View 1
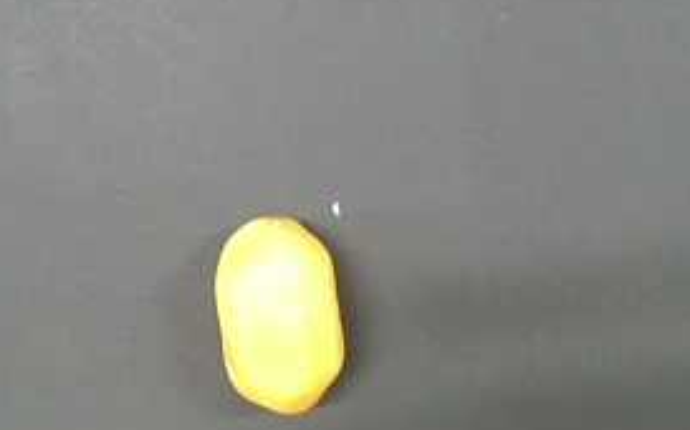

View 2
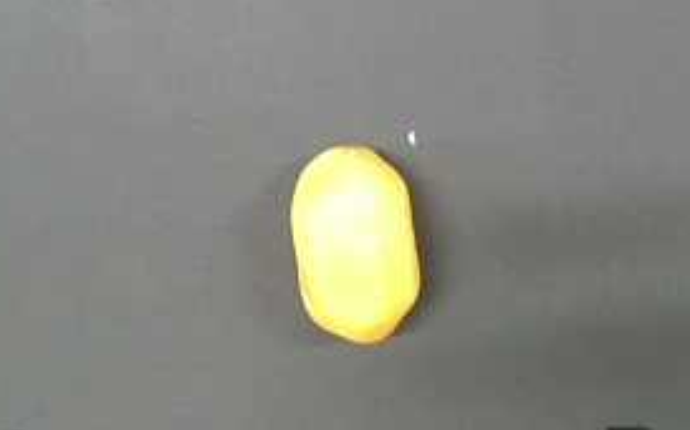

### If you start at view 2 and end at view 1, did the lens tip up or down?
up

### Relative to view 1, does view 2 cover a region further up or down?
down

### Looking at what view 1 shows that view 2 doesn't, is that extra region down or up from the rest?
up

